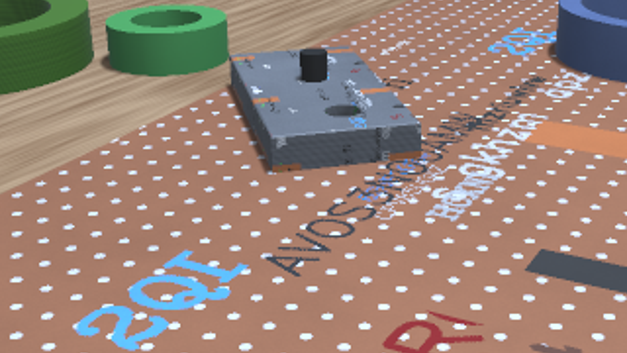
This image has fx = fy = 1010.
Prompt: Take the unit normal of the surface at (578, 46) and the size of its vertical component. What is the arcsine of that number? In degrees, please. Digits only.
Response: 0

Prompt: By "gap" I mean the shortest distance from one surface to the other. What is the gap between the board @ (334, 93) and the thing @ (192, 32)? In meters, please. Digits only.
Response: 0.025

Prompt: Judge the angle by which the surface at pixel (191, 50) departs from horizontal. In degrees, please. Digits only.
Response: 90

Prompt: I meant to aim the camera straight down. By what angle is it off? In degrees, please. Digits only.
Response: 67

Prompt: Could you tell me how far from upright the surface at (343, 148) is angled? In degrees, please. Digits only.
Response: 0

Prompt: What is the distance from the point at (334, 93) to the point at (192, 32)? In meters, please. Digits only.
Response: 0.095

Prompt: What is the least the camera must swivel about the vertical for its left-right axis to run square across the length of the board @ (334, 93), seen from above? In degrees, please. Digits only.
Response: 11

